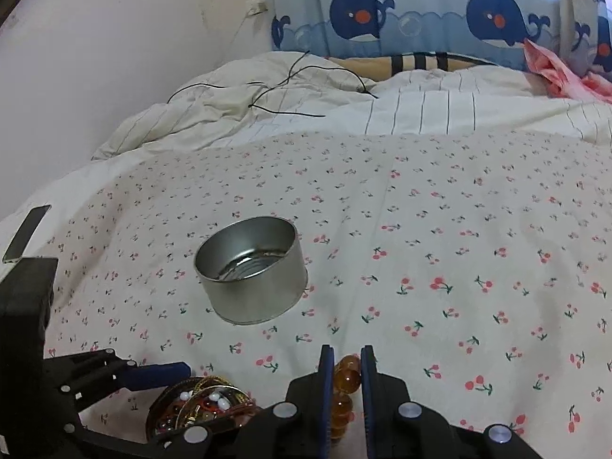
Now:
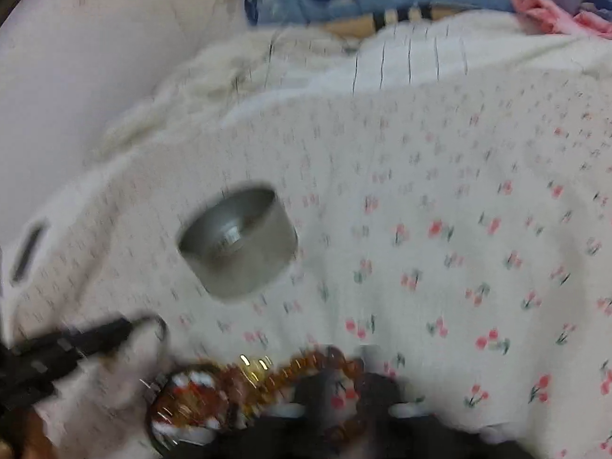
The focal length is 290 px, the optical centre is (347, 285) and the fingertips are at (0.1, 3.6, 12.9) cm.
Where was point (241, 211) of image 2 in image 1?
[255, 238]
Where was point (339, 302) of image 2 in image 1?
[347, 339]
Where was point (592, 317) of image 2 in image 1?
[564, 369]
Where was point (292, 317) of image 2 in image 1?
[302, 347]
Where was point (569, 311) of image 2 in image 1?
[545, 363]
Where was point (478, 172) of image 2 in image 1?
[478, 234]
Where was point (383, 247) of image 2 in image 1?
[389, 294]
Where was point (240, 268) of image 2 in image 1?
[252, 295]
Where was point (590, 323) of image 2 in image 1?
[562, 374]
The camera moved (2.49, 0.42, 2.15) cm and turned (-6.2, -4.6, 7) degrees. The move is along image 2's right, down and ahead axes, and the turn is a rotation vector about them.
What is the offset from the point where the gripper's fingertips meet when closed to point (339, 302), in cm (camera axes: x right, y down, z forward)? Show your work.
Same point in image 1: (347, 339)
Lens distortion: small
Corrected for the turn = (347, 339) rotated by (6.2, 4.6, -7) degrees = (375, 305)
Disparity in x = 375 - 339 = 36 px
Pixels from centre = 375 - 347 = 28 px
Depth = (focal length · move right - pixels from centre · move ahead) / disparity = (290 · 2.49 - 28 · 2.15) / 36 = (722.1 - 60.2) / 36 = 661.9 / 36 = 18.4 cm
Right of the camera = (x - centre x) · depth / focal length = (339 - 347) · 18.4 / 290 = -0.5 cm
Down from the camera = (y - centre y) · depth / focal length = (302 - 285) · 18.4 / 290 = 1.1 cm
From the fingertips = (right, down, depth) - fingertips = (-0.5, 1.1, 18.4) - (0.1, 3.6, 12.9) = (-0.6, -2.5, 5.5) cm
Would closing now pinch that exact spot? no
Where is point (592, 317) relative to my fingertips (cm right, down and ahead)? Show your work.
Same point in image 1: (564, 369)
Lens distortion: too large to triangulate
Depth by eye ≈ 11.4 cm
Right of the camera ≈ 13.3 cm
Down from the camera ≈ 1.8 cm
From the fingertips = (right, down, depth) - fingertips = (13.3, 1.8, 11.4) - (0.1, 3.6, 12.9) = (13.2, -1.8, -1.5) cm
Would closing now pinch that exact spot? no
